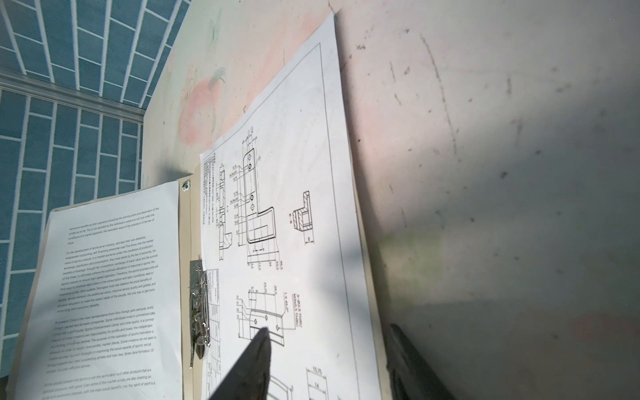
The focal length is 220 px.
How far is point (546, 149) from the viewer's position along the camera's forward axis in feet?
0.217

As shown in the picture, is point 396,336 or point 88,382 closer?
point 396,336

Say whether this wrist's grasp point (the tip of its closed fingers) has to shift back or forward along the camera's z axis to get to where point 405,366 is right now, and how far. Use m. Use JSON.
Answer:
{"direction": "back", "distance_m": 0.024}

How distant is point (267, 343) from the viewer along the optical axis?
0.285 ft

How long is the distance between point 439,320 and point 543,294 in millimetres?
32

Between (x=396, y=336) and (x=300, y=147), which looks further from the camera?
(x=300, y=147)

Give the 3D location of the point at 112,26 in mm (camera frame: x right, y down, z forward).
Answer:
(-396, -319, 419)

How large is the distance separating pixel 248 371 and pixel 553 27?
0.134 m

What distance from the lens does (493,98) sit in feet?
0.248

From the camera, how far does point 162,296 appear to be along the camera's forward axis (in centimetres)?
24.8

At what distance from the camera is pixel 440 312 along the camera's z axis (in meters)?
0.083

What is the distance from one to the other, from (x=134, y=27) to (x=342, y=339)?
24.28 inches

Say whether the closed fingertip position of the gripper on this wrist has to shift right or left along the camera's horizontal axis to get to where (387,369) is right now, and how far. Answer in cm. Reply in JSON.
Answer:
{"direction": "right", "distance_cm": 2.7}

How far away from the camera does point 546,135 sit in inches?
2.61

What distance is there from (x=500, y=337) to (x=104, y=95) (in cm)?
89.9

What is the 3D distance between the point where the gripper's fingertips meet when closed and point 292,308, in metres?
0.044

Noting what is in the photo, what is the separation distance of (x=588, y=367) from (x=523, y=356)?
0.013 metres

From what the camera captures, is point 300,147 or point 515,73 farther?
point 300,147

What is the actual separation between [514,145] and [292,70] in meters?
0.135

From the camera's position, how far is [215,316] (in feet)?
0.669

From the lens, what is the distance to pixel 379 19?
108mm

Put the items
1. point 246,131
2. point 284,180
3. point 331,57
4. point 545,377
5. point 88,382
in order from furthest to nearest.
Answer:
1. point 88,382
2. point 246,131
3. point 284,180
4. point 331,57
5. point 545,377

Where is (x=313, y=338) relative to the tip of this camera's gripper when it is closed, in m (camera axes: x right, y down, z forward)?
(-0.005, 0.015, 0.027)

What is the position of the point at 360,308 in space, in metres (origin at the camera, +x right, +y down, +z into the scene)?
(0.017, 0.044, 0.106)

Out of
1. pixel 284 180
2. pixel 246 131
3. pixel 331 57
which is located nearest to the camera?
pixel 331 57

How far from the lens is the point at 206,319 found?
0.216 metres

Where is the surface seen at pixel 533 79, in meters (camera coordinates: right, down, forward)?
(0.064, -0.038, 0.069)
